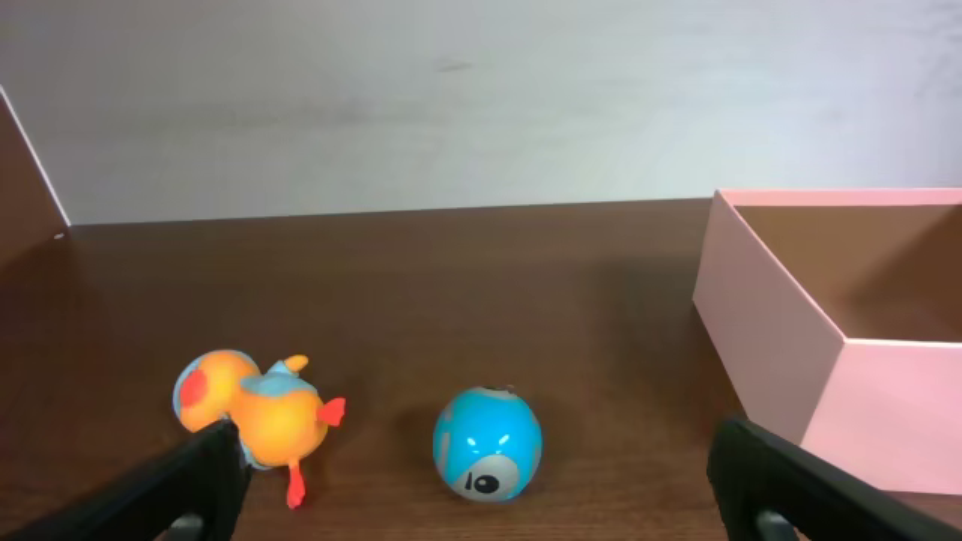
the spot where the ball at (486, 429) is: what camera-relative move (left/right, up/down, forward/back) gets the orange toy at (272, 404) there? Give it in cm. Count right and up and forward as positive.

(12, 0, -3)

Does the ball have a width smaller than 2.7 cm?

no

